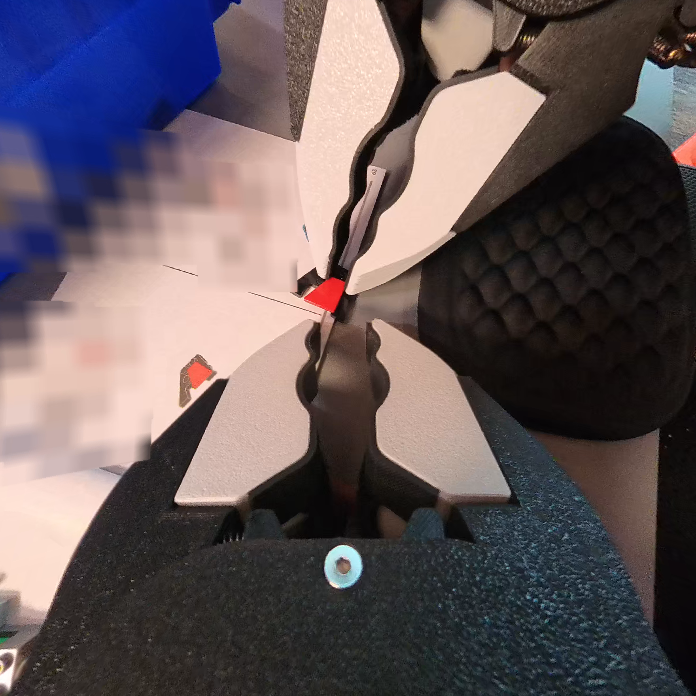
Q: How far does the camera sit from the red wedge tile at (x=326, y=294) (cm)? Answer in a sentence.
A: The camera is 14.9 centimetres from the red wedge tile at (x=326, y=294).
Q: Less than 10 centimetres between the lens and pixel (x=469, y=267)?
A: no
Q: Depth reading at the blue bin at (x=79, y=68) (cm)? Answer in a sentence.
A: It's 12.1 centimetres away.
